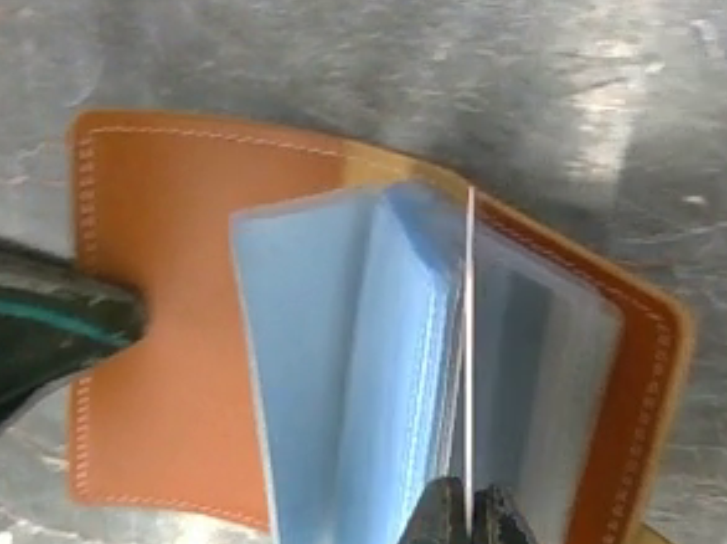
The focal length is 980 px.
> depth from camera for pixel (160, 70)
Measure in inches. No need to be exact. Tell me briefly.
About 10 inches from the camera.
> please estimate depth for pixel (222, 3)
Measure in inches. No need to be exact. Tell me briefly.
That's 9 inches.
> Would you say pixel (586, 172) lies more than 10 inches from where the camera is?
No
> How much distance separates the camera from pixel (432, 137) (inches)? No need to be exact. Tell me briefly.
8 inches.
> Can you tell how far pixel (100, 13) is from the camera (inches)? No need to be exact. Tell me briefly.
It's 10 inches away.
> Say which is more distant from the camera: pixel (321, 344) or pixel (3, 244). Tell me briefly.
Pixel (3, 244) is deeper.
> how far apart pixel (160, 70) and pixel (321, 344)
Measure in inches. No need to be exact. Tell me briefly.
~4 inches
